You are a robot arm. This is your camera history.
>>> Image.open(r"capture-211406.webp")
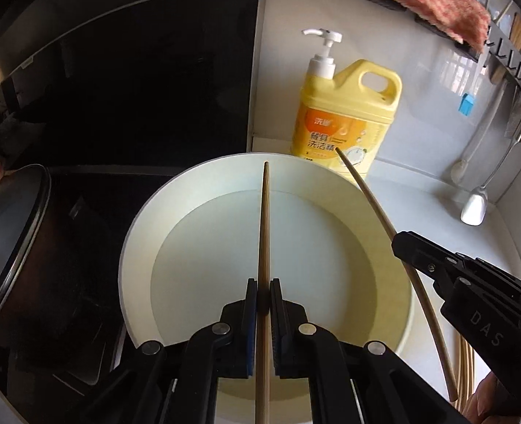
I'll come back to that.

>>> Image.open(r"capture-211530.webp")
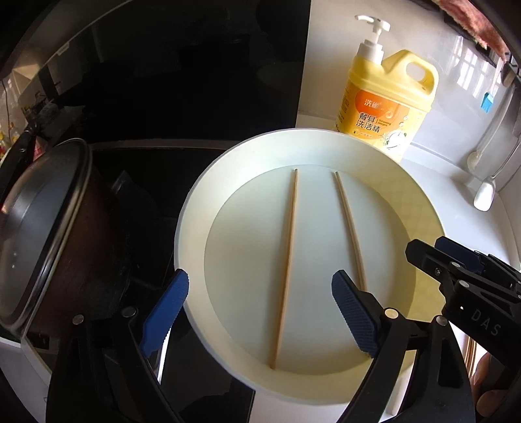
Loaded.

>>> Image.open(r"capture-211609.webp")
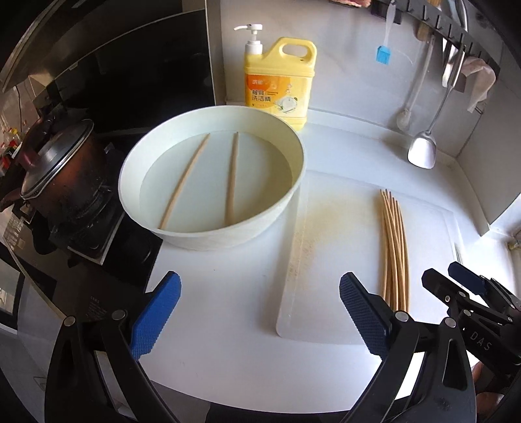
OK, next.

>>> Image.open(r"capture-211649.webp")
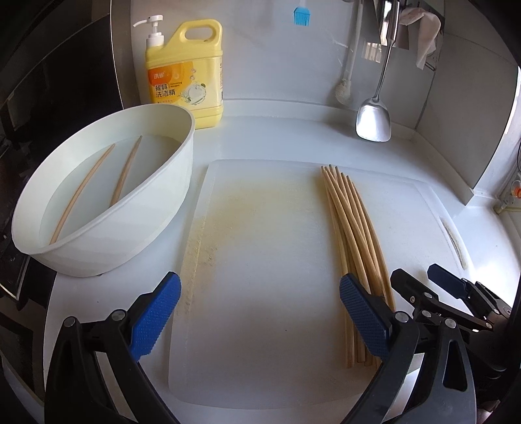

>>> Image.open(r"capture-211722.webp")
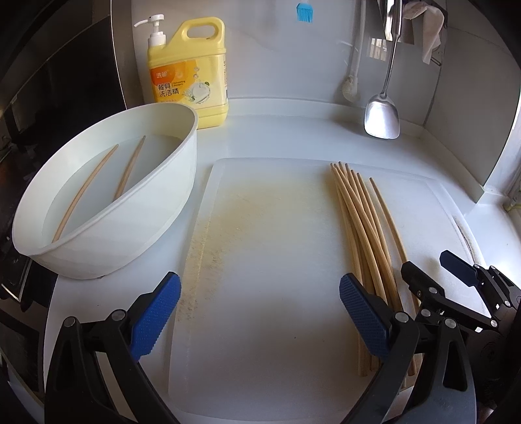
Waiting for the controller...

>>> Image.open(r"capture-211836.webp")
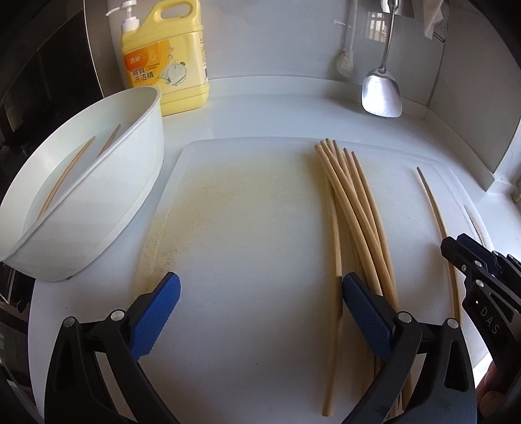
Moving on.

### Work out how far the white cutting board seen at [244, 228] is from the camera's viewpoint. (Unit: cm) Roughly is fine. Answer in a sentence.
The depth is 14 cm.

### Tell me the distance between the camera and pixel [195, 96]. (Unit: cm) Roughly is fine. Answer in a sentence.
I'd say 28 cm.

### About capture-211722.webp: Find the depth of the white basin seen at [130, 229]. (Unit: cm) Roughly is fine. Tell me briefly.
Around 13 cm.

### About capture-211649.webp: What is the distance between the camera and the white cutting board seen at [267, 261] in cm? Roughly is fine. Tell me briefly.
17 cm, roughly.

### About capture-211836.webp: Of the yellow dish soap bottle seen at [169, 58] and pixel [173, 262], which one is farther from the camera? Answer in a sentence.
The yellow dish soap bottle seen at [169, 58] sits farther back.

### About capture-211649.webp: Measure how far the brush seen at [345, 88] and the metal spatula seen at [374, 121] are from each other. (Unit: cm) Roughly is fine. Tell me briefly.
Around 10 cm, point to point.

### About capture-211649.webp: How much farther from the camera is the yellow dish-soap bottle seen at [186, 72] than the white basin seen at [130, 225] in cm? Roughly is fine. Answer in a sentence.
The yellow dish-soap bottle seen at [186, 72] is 12 cm farther back.

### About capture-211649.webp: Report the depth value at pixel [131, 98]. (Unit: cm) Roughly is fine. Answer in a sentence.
It's roughly 30 cm from the lens.

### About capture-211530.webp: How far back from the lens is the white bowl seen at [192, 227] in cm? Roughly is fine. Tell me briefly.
Depth: 18 cm.

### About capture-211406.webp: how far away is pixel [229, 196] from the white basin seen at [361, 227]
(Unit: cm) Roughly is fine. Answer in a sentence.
It's about 18 cm.

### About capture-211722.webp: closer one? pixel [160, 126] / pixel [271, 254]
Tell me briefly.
Looks like pixel [271, 254].

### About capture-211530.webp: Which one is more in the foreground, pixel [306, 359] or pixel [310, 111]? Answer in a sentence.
It looks like pixel [306, 359] is nearer.

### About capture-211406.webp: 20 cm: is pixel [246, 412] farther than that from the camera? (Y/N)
N.

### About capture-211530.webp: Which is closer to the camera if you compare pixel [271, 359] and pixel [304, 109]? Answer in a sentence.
Pixel [271, 359] sits closer.

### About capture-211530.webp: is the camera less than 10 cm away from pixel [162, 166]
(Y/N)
N.

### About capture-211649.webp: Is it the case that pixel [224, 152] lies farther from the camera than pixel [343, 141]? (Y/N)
N.

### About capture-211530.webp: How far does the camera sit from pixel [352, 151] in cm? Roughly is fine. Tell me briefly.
Approximately 24 cm.

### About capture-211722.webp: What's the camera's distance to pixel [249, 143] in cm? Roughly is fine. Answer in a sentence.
The depth is 30 cm.

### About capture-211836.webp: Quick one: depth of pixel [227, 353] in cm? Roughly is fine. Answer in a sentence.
It's 9 cm away.

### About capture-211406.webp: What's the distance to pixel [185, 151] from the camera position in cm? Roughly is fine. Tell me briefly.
About 33 cm.

